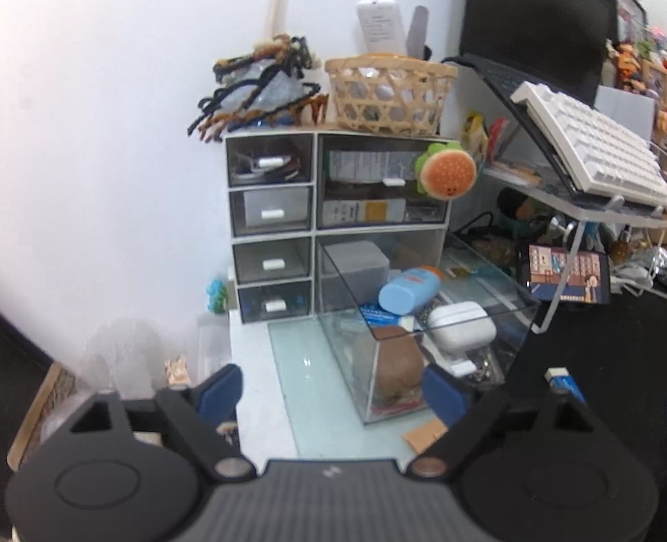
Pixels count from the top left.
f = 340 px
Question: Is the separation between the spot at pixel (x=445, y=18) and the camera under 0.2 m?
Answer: no

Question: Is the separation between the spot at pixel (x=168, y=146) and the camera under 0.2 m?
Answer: no

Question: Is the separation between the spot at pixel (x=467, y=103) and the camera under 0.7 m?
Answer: yes

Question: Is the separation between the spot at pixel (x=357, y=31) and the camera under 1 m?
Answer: yes

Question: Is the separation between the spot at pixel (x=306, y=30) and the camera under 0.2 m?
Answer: no

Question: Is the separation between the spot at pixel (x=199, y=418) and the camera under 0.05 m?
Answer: no

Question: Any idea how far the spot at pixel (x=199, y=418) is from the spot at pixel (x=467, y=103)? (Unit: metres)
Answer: 0.577 m

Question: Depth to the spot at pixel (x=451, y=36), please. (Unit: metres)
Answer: 0.467 m

